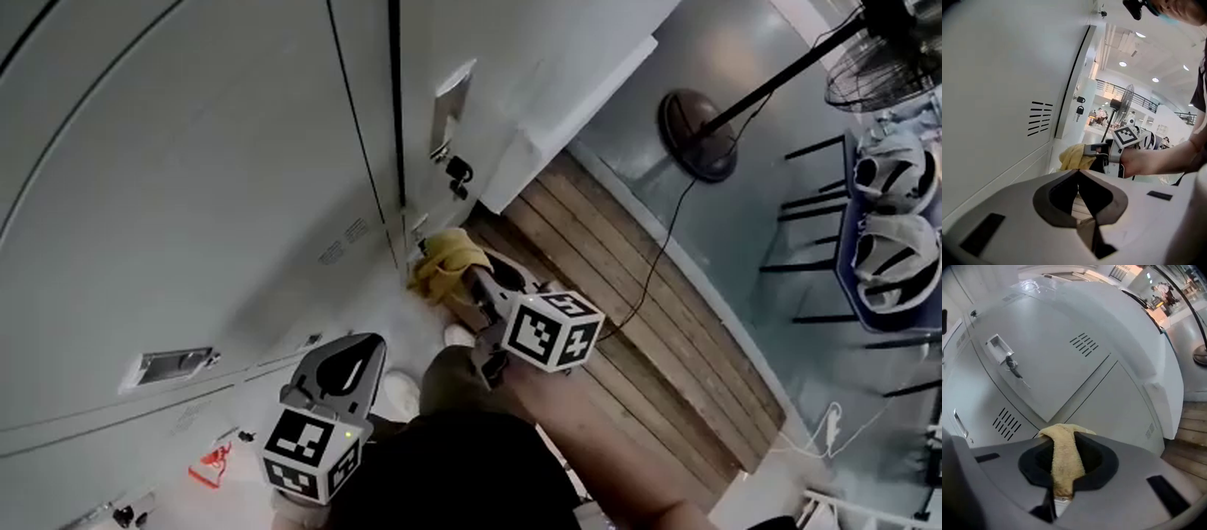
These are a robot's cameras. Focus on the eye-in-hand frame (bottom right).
> Is the point at column 1051, row 423 in front of the point at column 1063, row 434, as seen from the camera?
1) Yes
2) No
2)
> So how far away from us is the point at column 1124, row 358 in this picture?
1) 220mm
2) 442mm
1)
> Camera distance of the point at column 1123, row 436?
1) 147mm
2) 217mm
3) 100mm
2)
> Compute the depth of the point at column 1107, row 434 in camera coordinates.
1) 329mm
2) 203mm
2)
> What's the camera depth reading for the point at column 1037, row 396?
1) 82mm
2) 255mm
3) 449mm
4) 145mm
4)
> Measure the straight-line distance from the point at column 1037, row 396 to the point at column 1124, row 358.
1) 285mm
2) 539mm
3) 150mm
4) 1022mm
1)
> Estimate how far the point at column 1035, row 332 lies from the point at column 1107, row 434 in the physical scene.
1) 637mm
2) 341mm
2)
